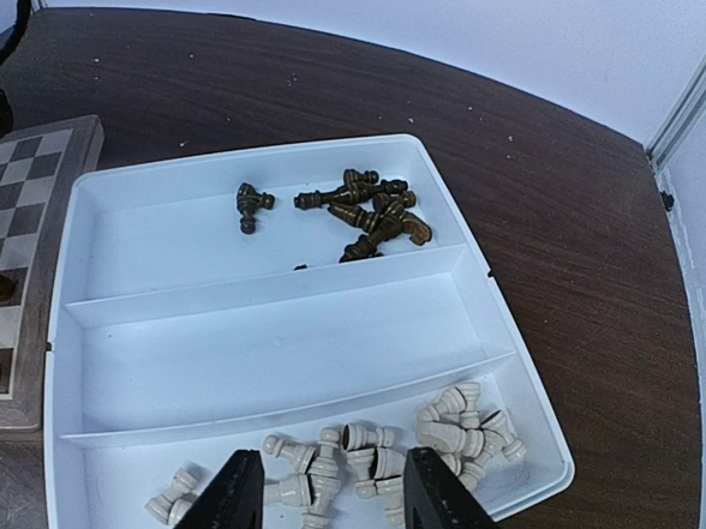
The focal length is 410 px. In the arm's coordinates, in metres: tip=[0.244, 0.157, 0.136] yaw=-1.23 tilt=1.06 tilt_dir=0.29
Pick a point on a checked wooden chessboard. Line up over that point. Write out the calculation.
Checked wooden chessboard: pixel (3, 193)
Where the gripper would land: (318, 493)
Offset right in the image ≈ -0.269 m
Offset up in the image ≈ 0.190 m
Image right, in the arm's axes = (cos(yaw), sin(yaw)) = (cos(-1.23), sin(-1.23)) = (0.334, -0.942)
Image up, in the arm's axes = (-sin(yaw), cos(yaw)) = (0.942, 0.334)
Move = offset right · image right + offset up · image up = -0.269 · (0.334, -0.942) + 0.190 · (0.942, 0.334) = (0.089, 0.317) m
Target = tip + move = (0.244, 0.157) + (0.089, 0.317) = (0.333, 0.474) m
Distance to move = √(0.089² + 0.317²) = 0.329 m
Lined up before the move (within 0.02 m)? 0.329 ≥ 0.02, so no
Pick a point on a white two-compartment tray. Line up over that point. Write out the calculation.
White two-compartment tray: pixel (195, 347)
Where the gripper would land: (318, 493)
Offset right in the image ≈ -0.075 m
Offset up in the image ≈ 0.084 m
Image right, in the arm's axes = (cos(yaw), sin(yaw)) = (cos(-1.23), sin(-1.23)) = (0.334, -0.942)
Image up, in the arm's axes = (-sin(yaw), cos(yaw)) = (0.942, 0.334)
Move = offset right · image right + offset up · image up = -0.075 · (0.334, -0.942) + 0.084 · (0.942, 0.334) = (0.054, 0.099) m
Target = tip + move = (0.244, 0.157) + (0.054, 0.099) = (0.298, 0.256) m
Distance to move = √(0.054² + 0.099²) = 0.113 m
Lined up before the move (within 0.02 m)? 0.113 ≥ 0.02, so no
